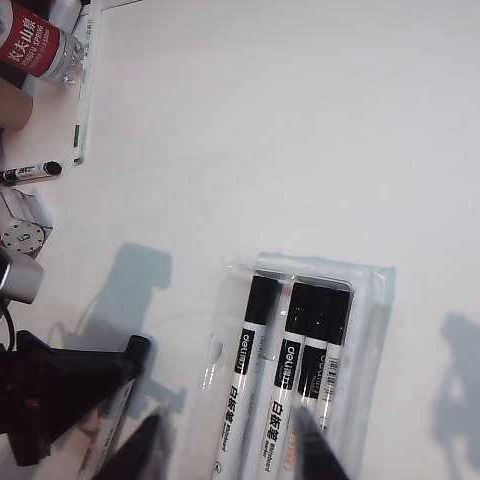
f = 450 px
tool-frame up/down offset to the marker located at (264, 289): down: 10.3 centimetres
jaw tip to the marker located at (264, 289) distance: 20.4 centimetres
